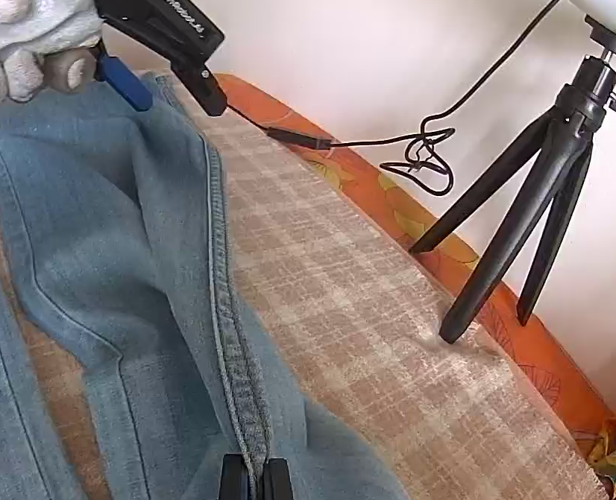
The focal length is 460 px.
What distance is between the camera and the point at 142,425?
16.2cm

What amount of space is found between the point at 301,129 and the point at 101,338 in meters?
0.373

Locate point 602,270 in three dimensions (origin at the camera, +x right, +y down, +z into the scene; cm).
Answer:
(22.6, 0.3, 30.1)

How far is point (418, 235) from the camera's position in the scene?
1.251 feet

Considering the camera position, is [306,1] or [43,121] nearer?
[43,121]

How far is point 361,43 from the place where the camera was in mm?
454

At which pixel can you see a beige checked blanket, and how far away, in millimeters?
(427, 354), 268 millimeters

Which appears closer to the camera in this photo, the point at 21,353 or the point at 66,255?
the point at 21,353

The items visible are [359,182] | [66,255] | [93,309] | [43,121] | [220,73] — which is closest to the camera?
[93,309]

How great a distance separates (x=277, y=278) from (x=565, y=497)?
0.227 m

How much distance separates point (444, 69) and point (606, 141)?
0.529 feet

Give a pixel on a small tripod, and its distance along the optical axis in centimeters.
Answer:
(520, 207), 26.0 centimeters

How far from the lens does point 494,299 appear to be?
0.351 meters

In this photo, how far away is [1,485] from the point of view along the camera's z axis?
0.130 meters

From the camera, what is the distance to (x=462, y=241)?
0.401 m

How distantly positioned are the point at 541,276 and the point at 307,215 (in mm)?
182

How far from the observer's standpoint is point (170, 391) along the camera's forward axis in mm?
174

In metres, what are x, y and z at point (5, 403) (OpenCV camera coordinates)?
(-0.130, 0.061, 0.158)

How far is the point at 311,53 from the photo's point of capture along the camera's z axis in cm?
51.4
